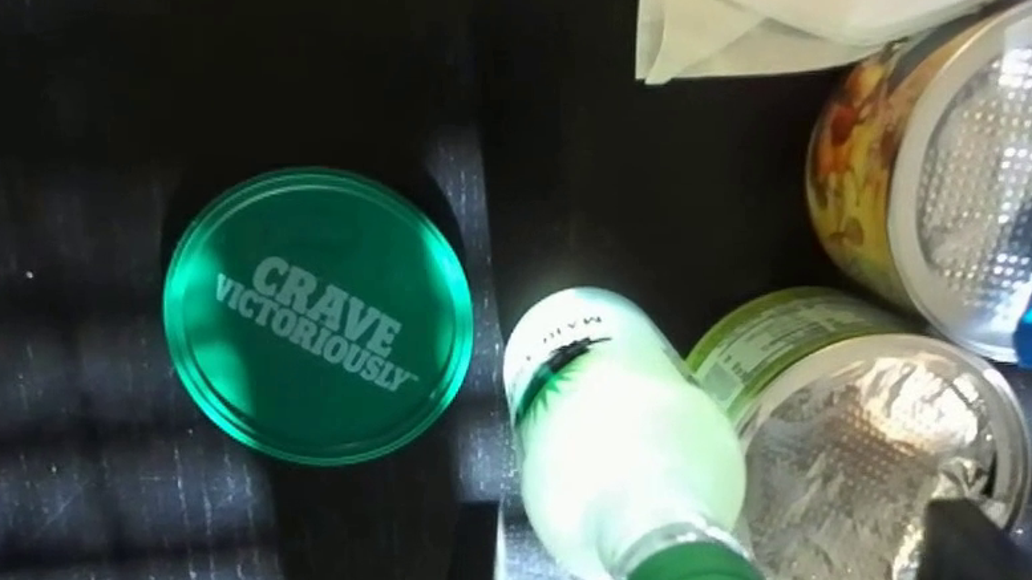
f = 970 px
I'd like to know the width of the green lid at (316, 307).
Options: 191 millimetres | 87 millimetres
87 millimetres
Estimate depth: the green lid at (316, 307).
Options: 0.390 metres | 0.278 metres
0.278 metres
